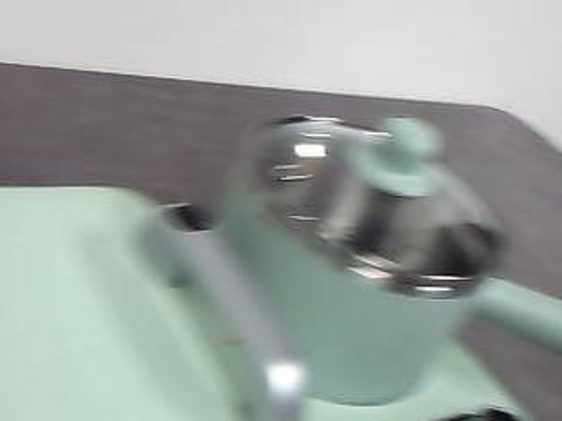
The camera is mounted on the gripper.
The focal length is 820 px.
The object referred to as the lid located at (x=372, y=198) is roughly 14.7 cm long.
The depth of the lid located at (x=372, y=198) is 44.1 cm.
